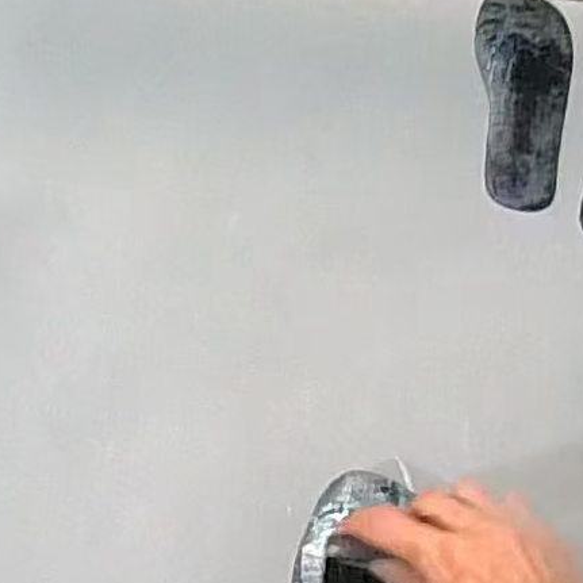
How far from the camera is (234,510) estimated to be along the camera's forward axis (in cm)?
55.6

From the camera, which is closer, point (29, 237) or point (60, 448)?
point (60, 448)

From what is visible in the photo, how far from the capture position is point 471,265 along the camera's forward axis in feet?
2.27

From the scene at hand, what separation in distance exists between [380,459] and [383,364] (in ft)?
0.26

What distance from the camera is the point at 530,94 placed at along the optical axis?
2.538 ft

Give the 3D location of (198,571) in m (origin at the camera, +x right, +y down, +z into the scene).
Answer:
(-0.061, 0.183, 0.530)

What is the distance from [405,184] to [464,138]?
0.08 metres

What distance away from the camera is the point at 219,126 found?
29.35 inches

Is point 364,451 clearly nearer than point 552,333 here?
Yes

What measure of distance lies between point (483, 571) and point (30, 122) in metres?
0.55

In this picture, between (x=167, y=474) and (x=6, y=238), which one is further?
(x=6, y=238)

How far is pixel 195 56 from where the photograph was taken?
0.76m

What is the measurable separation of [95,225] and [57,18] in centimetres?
21.4

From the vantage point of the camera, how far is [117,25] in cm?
76.1

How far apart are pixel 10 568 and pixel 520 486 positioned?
1.171 ft

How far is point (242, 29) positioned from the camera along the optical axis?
30.27 inches

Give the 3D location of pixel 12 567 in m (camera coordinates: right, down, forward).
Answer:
(-0.189, 0.187, 0.548)

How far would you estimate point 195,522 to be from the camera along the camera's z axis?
21.70 inches

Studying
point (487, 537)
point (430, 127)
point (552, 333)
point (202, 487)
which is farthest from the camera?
point (430, 127)

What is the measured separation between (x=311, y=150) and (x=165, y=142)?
0.428ft

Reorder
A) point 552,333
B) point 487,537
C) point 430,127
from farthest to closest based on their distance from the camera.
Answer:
point 430,127 > point 552,333 > point 487,537

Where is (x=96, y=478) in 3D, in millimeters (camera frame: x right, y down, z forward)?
(-138, 132, 574)

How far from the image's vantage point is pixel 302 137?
0.75 meters
